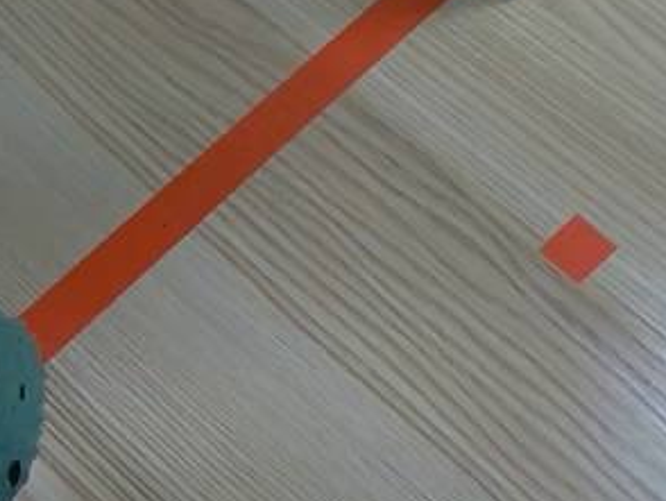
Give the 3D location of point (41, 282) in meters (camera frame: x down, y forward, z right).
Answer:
(0.012, 0.332, -0.102)

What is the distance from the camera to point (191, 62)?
36.3 cm

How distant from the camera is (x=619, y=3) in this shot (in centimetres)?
34.8

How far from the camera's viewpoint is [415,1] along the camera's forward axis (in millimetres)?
362

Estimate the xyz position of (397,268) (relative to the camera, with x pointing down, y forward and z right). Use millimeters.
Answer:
(7, 315, 23)

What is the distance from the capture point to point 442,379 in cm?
29.5

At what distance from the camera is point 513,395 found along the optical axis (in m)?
0.29

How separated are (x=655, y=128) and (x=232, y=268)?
164mm

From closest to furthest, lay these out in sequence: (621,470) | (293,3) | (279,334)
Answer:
(621,470), (279,334), (293,3)

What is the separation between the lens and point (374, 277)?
0.31 meters

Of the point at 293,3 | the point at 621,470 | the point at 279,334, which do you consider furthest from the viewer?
the point at 293,3

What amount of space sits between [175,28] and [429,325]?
6.35 inches

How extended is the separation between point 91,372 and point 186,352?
3.3 cm

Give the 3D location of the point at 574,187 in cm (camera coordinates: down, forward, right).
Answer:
(-2.3, 31.8, 8.8)

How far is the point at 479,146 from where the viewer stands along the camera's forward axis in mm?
331

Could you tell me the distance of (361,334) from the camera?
0.31 meters

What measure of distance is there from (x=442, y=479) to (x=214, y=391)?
83 mm

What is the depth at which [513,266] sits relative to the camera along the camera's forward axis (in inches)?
12.14

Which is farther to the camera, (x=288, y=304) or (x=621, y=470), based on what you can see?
(x=288, y=304)

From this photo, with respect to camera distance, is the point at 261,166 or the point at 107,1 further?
the point at 107,1

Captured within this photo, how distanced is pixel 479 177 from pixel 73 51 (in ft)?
0.55
